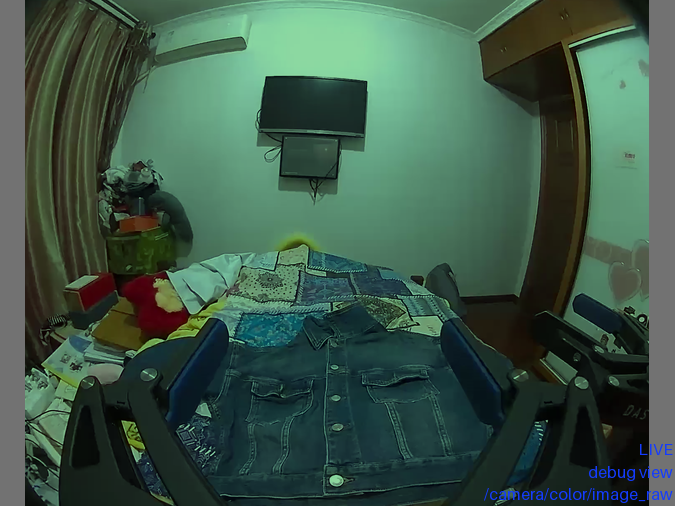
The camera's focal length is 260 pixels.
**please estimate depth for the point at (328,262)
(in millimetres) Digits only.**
1139

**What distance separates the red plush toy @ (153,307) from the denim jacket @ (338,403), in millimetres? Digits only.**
620

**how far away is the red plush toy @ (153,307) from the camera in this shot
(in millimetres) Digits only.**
626

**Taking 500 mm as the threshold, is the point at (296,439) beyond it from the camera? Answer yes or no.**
No

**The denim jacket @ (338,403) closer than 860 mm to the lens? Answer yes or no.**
Yes

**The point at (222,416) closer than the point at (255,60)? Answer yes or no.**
Yes

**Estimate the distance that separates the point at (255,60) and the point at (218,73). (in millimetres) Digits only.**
322

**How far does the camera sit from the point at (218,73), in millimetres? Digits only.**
1506

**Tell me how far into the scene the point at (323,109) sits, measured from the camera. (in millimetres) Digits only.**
1609

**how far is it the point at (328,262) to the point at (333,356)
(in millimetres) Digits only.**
610

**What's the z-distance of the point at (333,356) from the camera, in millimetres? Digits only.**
565

